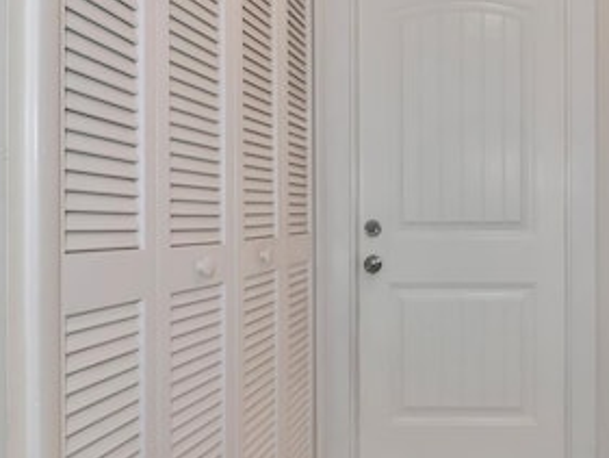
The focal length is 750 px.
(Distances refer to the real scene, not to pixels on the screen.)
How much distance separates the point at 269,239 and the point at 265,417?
1.58 ft

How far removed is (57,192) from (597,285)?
6.37 ft

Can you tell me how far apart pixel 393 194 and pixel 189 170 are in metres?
1.22

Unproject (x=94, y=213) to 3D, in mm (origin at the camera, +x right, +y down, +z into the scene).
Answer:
(-320, -29, 1265)

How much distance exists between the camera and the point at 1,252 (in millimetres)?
1057

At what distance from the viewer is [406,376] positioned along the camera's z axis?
109 inches

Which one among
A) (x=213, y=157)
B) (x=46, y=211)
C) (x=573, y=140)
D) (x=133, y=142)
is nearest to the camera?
(x=46, y=211)

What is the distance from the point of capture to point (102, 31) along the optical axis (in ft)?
4.13

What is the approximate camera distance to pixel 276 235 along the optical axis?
7.27 feet

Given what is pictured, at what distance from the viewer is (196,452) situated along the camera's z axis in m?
1.69

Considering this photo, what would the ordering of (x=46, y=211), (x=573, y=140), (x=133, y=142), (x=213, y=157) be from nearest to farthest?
(x=46, y=211) < (x=133, y=142) < (x=213, y=157) < (x=573, y=140)

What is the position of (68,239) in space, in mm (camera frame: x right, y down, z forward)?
(-334, 10, 1186)

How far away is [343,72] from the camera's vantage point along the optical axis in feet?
8.69

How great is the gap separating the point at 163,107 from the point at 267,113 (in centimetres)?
69

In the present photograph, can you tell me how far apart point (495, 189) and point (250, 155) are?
40.6 inches

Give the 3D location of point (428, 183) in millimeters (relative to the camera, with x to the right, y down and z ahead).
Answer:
(448, -165, 2676)

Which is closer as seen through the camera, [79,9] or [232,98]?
[79,9]

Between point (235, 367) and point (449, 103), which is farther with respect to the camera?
point (449, 103)

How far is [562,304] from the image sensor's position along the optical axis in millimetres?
2612

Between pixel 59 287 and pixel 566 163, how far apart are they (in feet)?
6.17

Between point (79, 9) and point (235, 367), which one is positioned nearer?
point (79, 9)

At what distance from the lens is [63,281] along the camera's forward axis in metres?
1.17

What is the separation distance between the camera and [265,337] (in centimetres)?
215
